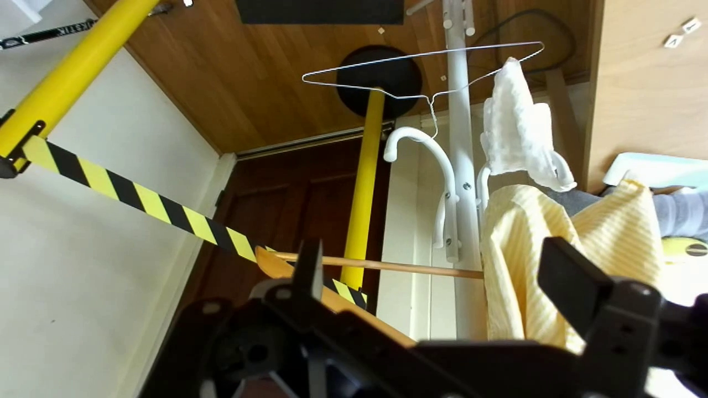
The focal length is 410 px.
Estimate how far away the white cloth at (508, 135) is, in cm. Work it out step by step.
Actual span: about 11.3 cm
Edge pixels: (481, 145), (551, 120)
Apparent span = sqrt((551 - 481)^2 + (145 - 120)^2) = 74 px
Depth = focal length * actual span / apparent span = 410 * 11.3 / 74 = 62.6 cm
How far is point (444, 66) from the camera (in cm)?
155.5
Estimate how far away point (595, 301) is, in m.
0.125
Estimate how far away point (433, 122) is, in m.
1.705
